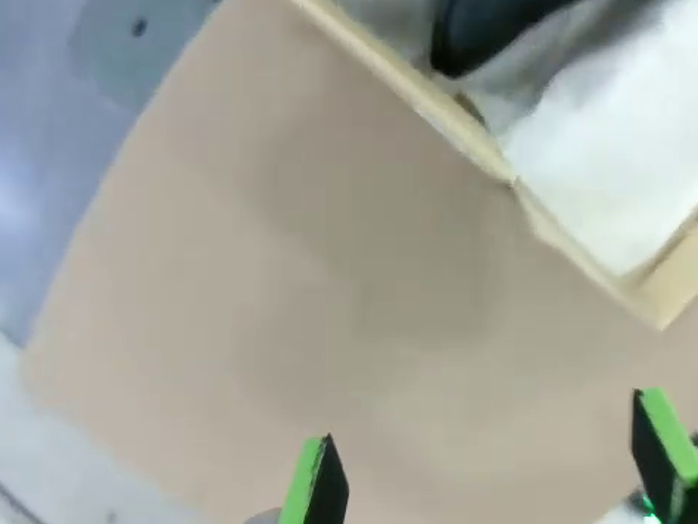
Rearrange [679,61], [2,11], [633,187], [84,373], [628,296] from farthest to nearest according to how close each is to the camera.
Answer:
[2,11]
[84,373]
[628,296]
[633,187]
[679,61]

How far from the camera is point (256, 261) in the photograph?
0.432 m

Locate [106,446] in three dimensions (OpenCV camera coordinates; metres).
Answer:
(-0.259, 0.189, 0.502)

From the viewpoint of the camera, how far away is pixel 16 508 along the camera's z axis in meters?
1.809

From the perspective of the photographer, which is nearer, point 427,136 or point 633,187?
point 633,187

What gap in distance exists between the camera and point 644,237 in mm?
356

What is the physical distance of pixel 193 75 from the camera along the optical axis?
1.282 feet

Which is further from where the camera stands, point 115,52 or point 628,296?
point 115,52

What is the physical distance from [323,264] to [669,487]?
35.5 cm

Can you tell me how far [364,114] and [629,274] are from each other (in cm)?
25.5

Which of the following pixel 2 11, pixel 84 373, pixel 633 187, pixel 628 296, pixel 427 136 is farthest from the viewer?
pixel 2 11

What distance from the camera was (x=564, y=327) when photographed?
43.2cm

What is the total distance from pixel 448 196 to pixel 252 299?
0.593 ft

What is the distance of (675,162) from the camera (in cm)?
32.1

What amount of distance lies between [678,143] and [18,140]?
1583mm

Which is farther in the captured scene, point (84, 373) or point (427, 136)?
point (84, 373)

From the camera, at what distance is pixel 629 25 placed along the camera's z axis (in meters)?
0.260

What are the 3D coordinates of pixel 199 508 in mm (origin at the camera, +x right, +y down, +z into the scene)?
(-167, 263, 521)

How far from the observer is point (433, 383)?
456 mm

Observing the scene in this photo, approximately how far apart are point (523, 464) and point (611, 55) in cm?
38.6

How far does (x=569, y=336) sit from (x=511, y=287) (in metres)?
0.073

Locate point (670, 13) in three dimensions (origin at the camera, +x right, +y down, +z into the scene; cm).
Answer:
(17.8, -14.5, 24.2)

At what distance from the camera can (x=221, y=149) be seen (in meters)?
0.407
